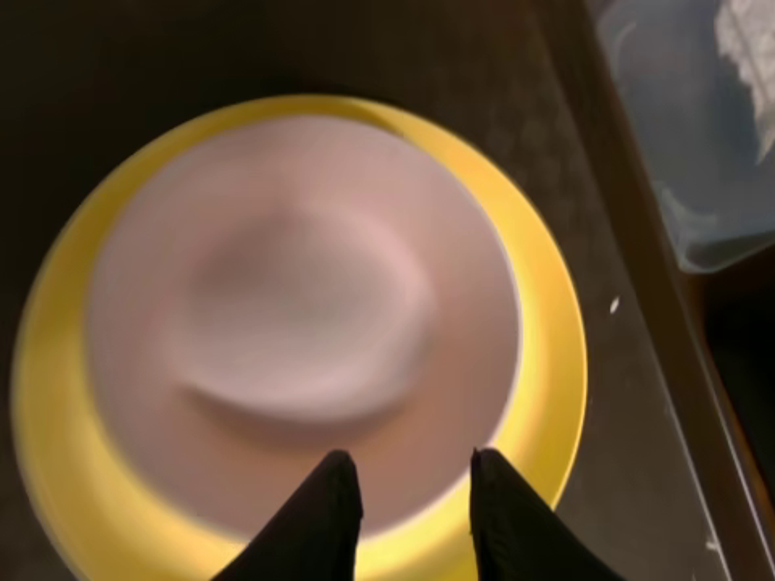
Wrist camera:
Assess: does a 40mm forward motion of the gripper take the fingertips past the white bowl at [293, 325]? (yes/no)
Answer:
no
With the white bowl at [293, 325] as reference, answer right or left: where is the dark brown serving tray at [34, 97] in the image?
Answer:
left
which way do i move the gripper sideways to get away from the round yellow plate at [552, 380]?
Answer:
left
